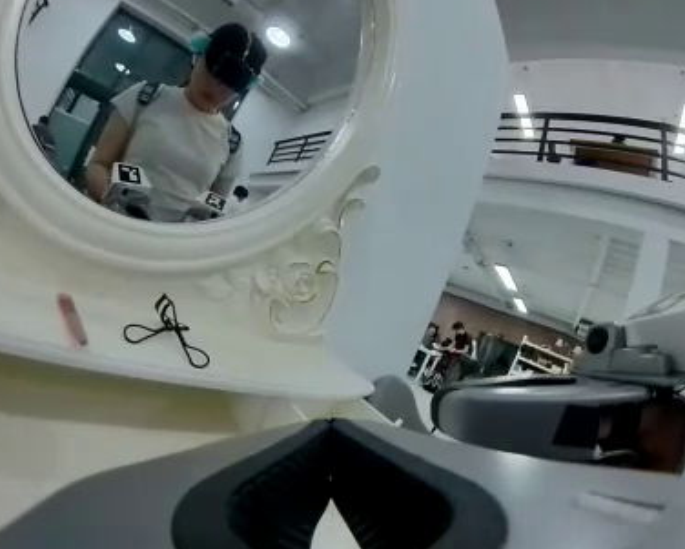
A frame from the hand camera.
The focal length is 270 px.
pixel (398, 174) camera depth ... 54 cm
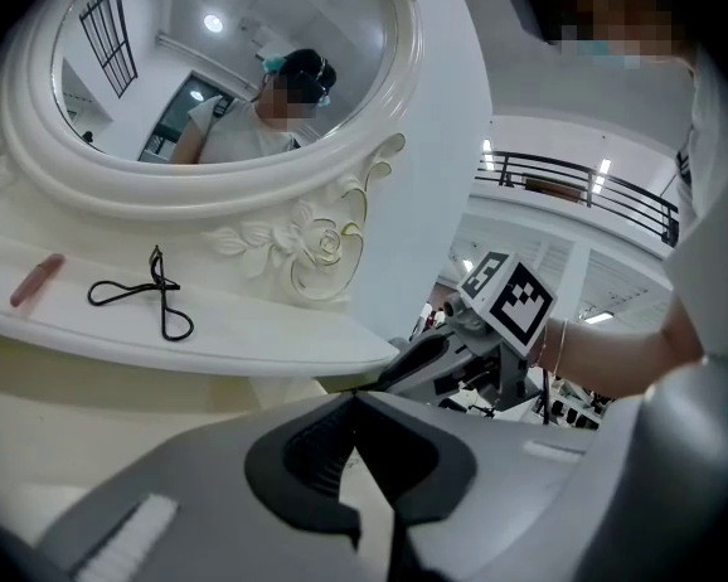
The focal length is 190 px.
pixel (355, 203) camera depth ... 27 cm
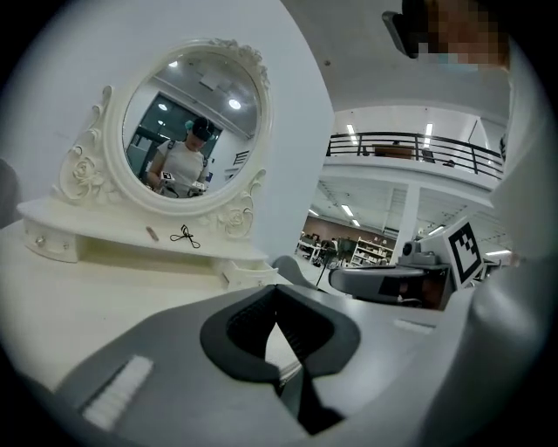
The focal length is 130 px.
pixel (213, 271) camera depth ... 39 cm
